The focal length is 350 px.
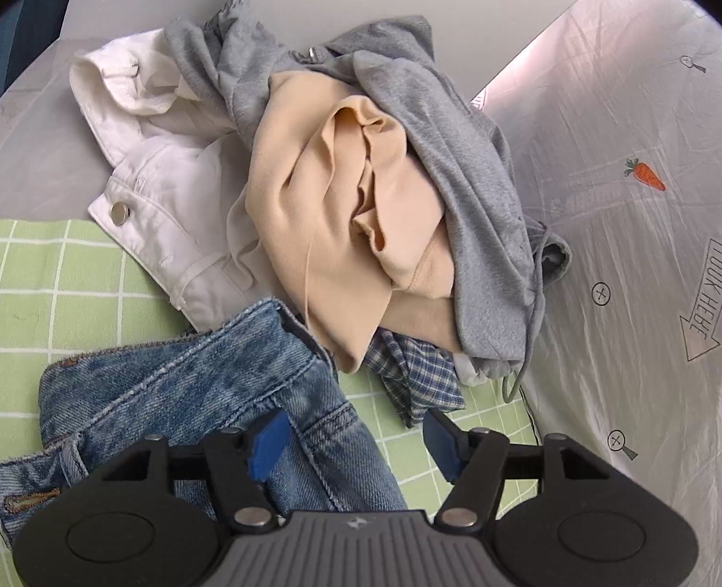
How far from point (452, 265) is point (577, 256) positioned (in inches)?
11.08

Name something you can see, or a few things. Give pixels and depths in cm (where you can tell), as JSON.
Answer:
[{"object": "green checked sheet", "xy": [38, 292]}, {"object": "grey hoodie", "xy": [455, 146], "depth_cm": 24.0}, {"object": "white denim garment", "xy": [165, 189], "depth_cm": 20.5}, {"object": "beige garment", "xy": [338, 217], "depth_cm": 17.8}]

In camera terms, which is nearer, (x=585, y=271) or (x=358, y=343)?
(x=358, y=343)

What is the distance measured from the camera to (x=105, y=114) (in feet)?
0.685

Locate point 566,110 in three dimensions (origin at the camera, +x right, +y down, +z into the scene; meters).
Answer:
(0.325, -0.301, 0.429)

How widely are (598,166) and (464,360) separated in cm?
36.5

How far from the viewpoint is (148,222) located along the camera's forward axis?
20.2 cm

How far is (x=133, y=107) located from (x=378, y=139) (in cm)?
21.5

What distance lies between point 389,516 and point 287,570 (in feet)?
0.076

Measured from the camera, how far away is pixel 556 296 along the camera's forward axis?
0.422 m

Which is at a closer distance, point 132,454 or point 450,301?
point 132,454

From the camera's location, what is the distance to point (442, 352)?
0.272 metres

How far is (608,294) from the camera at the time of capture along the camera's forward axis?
363mm

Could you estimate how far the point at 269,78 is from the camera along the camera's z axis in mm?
232

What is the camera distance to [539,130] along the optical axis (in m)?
0.471

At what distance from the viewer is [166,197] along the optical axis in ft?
0.672

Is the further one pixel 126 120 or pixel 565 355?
pixel 565 355

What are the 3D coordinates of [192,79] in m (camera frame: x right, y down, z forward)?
(-0.137, -0.181, 0.224)
